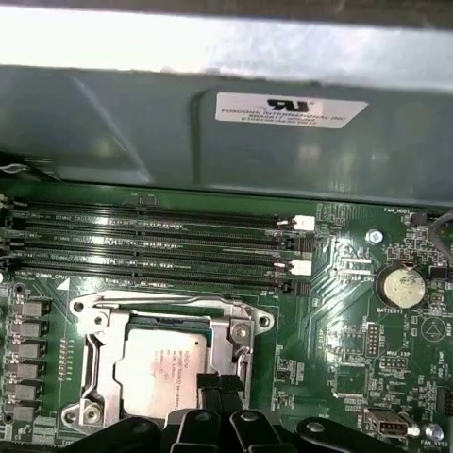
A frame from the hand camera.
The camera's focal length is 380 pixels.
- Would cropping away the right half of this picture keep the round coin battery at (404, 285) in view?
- no
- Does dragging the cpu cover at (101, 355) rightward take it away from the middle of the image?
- no
